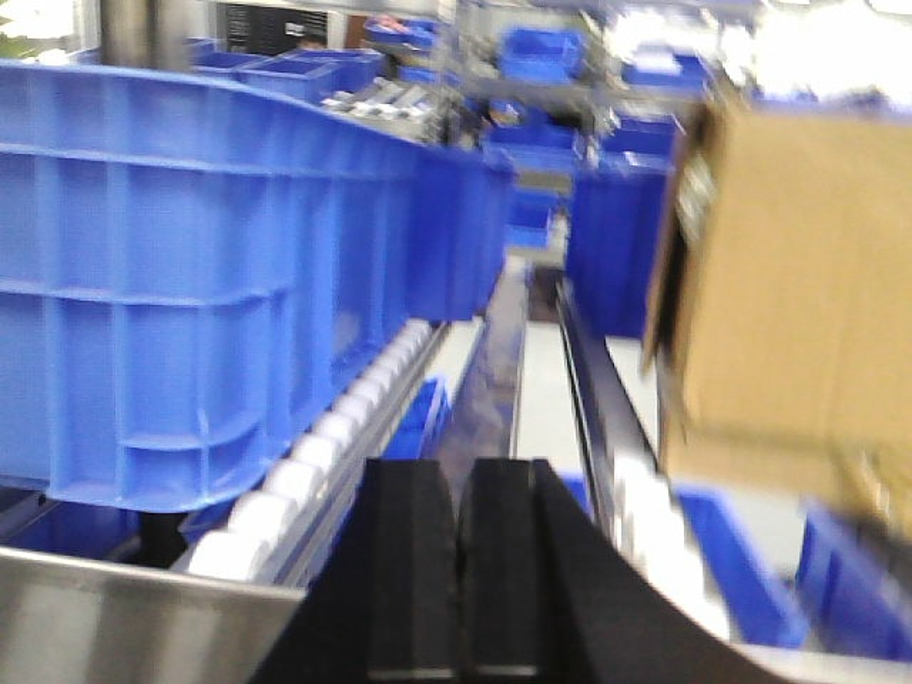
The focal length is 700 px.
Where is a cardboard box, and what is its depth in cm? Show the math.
Pixel: (780, 298)
Edges: (778, 110), (778, 439)
Span in the image = 439 - 110 = 329 px
Actual span ≈ 14.9 cm
Distance = focal length * actual span / span in the image = 700 * 14.9 / 329 = 31.7 cm
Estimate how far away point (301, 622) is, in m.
0.07
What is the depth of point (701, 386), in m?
0.33
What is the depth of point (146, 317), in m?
0.25
